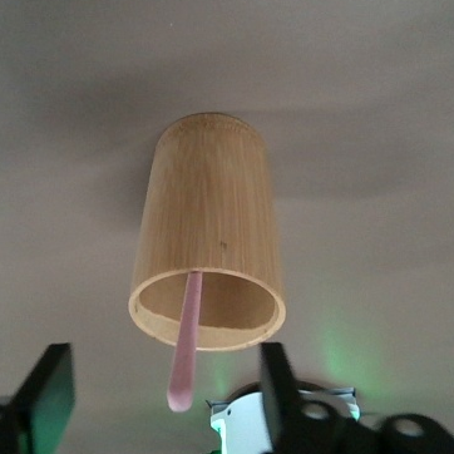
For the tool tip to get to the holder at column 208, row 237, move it two centimetres right, two centimetres up and nine centimetres forward.
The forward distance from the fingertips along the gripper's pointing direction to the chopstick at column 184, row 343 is three centimetres.
